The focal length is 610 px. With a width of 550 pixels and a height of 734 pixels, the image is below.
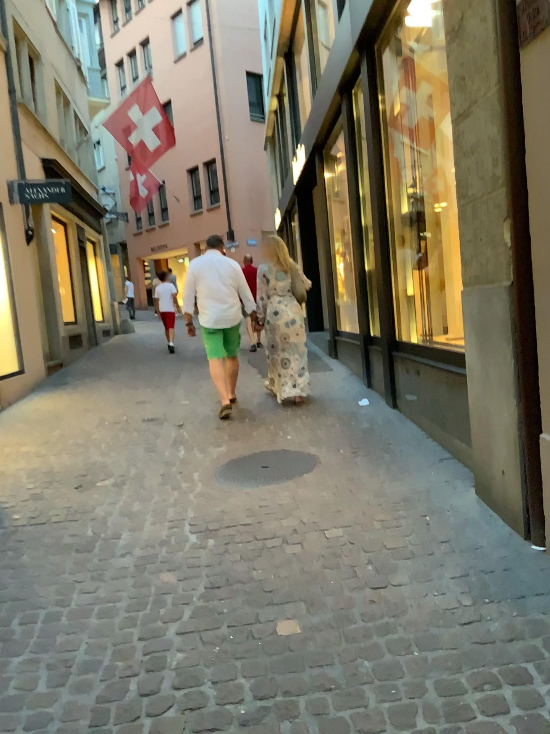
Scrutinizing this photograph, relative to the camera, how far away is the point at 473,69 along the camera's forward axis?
281 centimetres

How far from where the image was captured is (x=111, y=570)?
2.87 metres

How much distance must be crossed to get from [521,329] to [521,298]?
132 mm

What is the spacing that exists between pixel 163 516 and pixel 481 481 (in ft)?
5.71

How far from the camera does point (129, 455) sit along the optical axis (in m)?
4.72

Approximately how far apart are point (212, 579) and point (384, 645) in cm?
88

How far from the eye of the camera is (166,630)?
7.70 feet

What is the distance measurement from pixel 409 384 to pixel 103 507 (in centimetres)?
260

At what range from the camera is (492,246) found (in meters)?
2.72

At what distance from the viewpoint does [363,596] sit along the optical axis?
94.8 inches

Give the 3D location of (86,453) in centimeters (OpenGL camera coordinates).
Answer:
(-149, -74, -485)

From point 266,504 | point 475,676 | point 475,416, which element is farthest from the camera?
point 266,504

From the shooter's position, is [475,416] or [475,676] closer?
[475,676]

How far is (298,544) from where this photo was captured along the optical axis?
9.64ft

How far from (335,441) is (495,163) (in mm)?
2445

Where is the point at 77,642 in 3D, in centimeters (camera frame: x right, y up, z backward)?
(-75, -108, -234)

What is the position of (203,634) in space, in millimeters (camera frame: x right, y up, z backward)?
(-263, -1028, -2295)

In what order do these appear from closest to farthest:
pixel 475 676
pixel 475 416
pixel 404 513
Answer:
pixel 475 676 → pixel 475 416 → pixel 404 513

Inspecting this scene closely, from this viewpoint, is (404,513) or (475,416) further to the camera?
(404,513)

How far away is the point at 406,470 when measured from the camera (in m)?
3.76

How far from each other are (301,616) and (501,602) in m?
0.75

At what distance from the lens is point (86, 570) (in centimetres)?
289
